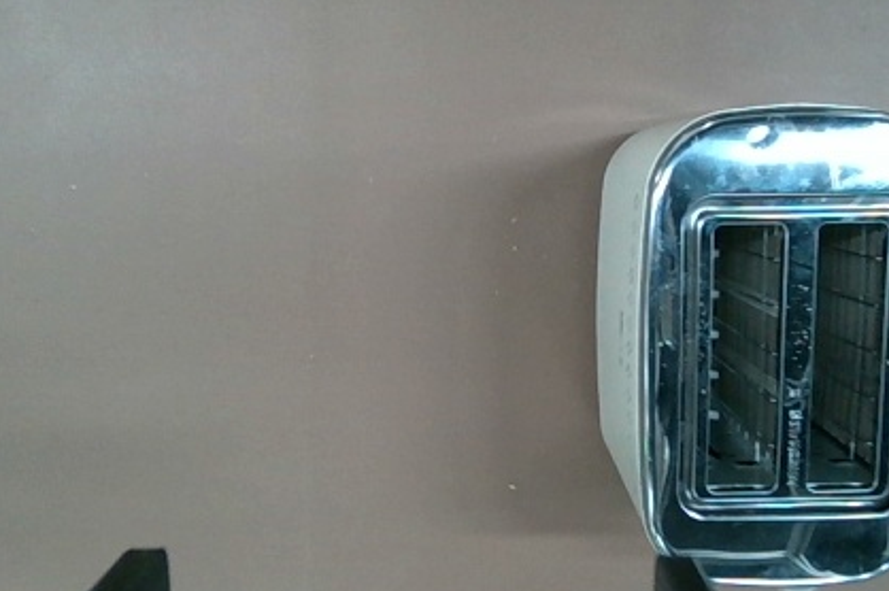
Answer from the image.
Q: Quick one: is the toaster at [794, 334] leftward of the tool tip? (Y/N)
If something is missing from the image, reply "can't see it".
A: N.
